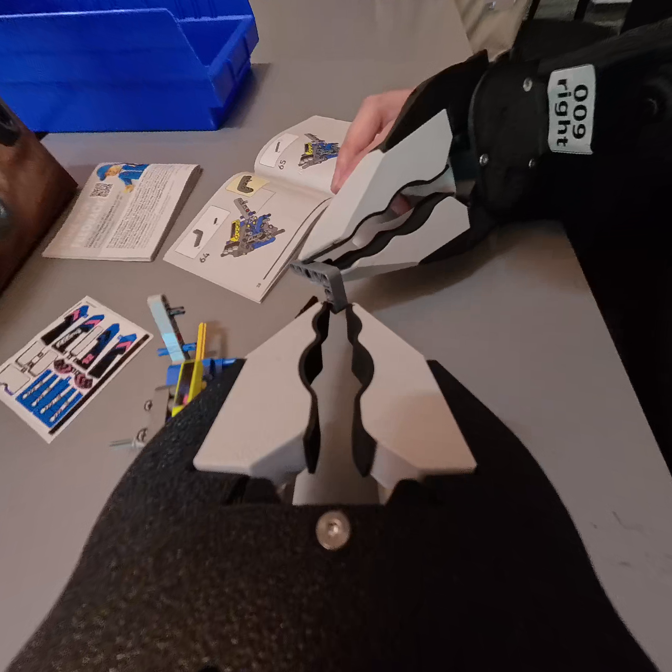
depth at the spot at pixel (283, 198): 0.254 m.
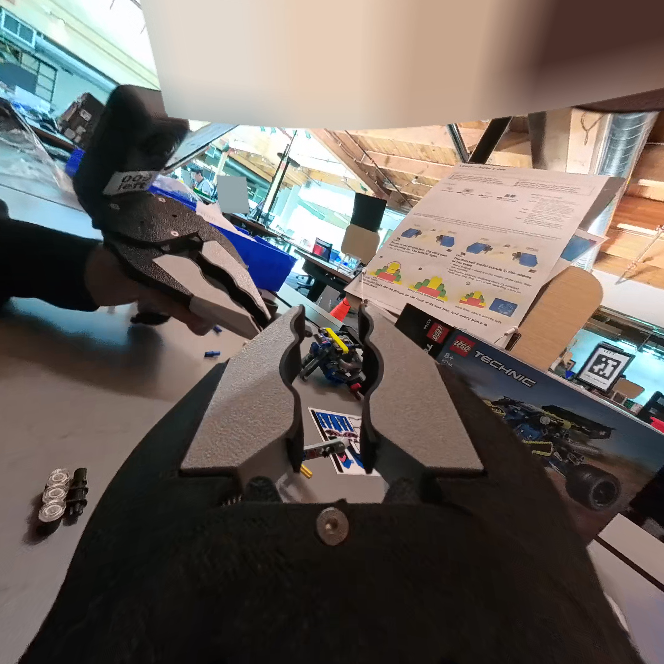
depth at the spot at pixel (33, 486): 0.127 m.
